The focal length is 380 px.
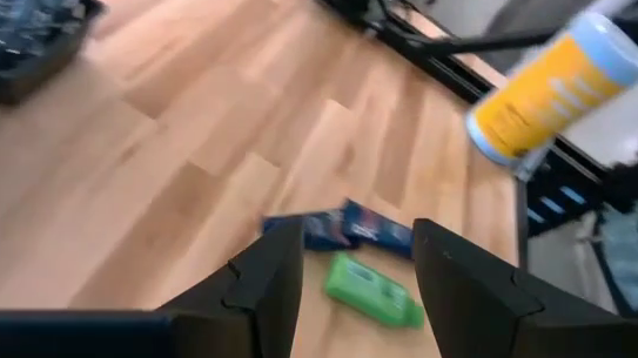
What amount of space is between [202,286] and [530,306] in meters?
0.05

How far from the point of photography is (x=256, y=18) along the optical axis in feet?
1.69

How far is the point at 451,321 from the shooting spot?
0.08m

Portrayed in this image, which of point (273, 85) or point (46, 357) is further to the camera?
point (273, 85)

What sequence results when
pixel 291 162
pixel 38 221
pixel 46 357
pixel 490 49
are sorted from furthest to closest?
pixel 490 49 → pixel 291 162 → pixel 38 221 → pixel 46 357

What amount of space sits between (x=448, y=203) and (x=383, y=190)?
0.10 metres

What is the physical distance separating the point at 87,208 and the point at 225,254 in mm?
110

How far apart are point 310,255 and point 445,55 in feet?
1.48

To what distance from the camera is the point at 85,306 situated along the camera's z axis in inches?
10.12

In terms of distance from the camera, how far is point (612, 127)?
10.841ft

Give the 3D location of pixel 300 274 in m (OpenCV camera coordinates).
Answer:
(-0.005, 0.025, 0.100)

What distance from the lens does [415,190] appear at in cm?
47.9

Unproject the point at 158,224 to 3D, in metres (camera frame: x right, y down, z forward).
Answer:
(-0.130, 0.037, 0.308)

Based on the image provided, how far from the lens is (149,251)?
0.29 meters

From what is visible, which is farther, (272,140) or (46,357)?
(272,140)

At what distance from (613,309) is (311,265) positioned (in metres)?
2.48

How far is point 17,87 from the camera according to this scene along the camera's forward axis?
276 millimetres

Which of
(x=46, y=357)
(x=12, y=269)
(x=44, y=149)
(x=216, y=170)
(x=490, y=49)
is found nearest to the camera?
(x=46, y=357)

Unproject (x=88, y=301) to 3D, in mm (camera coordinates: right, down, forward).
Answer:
(-157, 83, 259)

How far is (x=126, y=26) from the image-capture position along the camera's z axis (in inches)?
15.75

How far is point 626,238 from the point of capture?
2.22m

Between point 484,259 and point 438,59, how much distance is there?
2.136 ft

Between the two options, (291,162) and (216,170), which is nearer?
(216,170)
